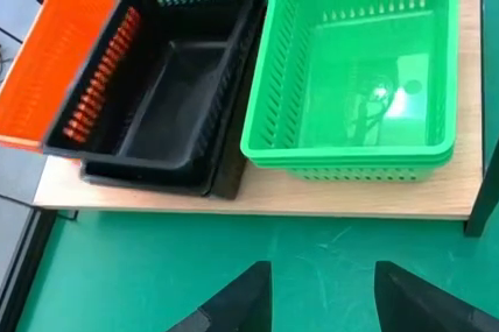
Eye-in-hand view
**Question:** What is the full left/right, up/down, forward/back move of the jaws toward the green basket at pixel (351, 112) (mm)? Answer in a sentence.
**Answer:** I can touch the green basket at pixel (351, 112) with my fingertips by moving 34 mm to the right, 31 mm up and 186 mm forward.

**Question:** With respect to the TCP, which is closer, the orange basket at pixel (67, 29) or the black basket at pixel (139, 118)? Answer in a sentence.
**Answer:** Between the orange basket at pixel (67, 29) and the black basket at pixel (139, 118), my fingertips are closest to the black basket.

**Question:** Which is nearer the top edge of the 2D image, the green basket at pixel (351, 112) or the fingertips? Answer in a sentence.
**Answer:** The green basket at pixel (351, 112) is nearer the top of the 2D image than the fingertips.

